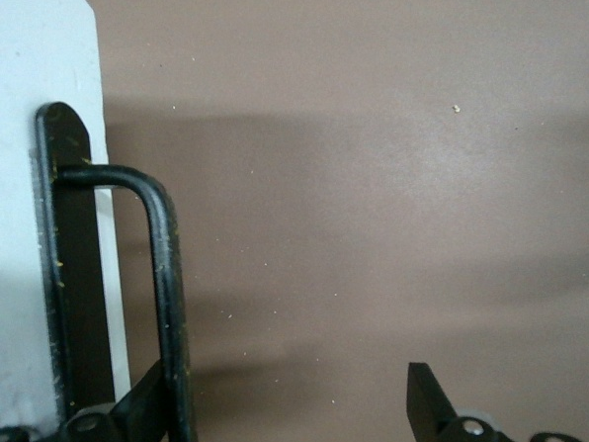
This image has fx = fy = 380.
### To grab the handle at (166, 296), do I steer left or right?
Left.

